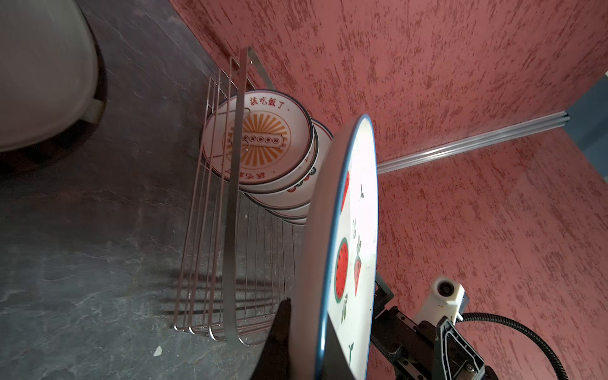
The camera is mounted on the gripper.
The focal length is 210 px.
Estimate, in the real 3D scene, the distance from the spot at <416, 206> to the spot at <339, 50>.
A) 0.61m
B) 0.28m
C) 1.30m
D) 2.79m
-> A) 0.61m
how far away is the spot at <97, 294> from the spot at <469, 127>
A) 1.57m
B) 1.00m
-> B) 1.00m
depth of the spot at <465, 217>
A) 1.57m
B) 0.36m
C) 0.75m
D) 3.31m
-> C) 0.75m
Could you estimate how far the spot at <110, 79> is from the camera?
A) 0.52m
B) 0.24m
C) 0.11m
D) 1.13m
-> B) 0.24m
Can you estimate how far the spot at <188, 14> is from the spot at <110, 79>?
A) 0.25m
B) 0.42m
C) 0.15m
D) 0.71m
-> A) 0.25m
